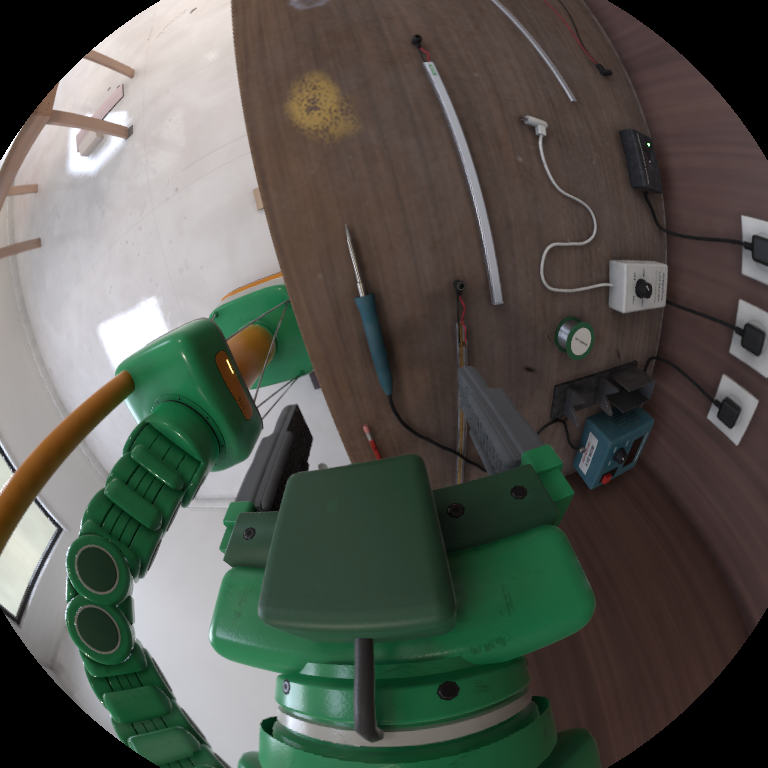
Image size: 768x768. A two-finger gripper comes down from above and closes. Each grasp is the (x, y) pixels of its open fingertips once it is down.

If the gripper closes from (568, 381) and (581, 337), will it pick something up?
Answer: No

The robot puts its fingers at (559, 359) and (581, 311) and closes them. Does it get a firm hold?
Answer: Yes

